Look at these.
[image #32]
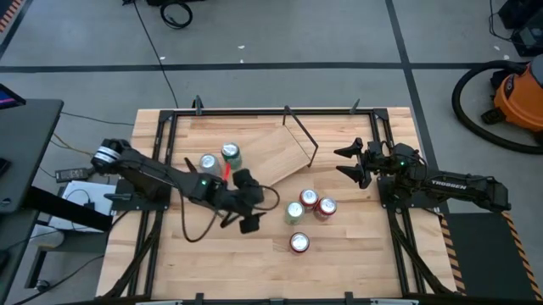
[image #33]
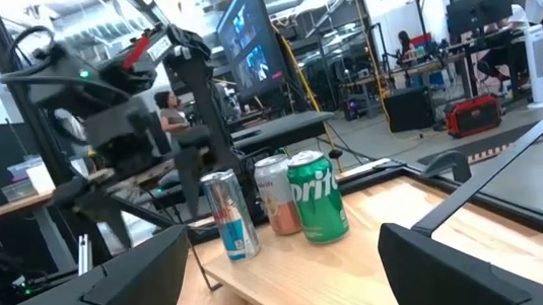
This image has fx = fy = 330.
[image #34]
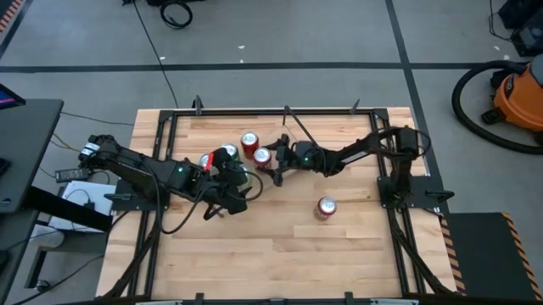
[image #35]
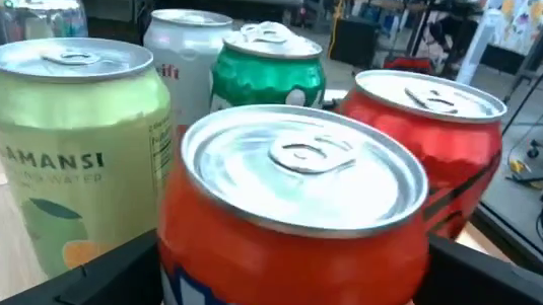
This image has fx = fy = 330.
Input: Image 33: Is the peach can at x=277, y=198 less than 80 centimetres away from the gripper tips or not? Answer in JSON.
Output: {"answer": true}
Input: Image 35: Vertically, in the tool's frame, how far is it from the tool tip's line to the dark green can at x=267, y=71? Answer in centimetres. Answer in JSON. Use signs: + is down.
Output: {"down_cm": -4.9}
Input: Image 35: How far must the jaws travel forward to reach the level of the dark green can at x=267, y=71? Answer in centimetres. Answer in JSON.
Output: {"answer_cm": 7.4}
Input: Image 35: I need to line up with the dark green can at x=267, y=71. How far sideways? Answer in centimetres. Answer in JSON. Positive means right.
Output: {"right_cm": -0.5}
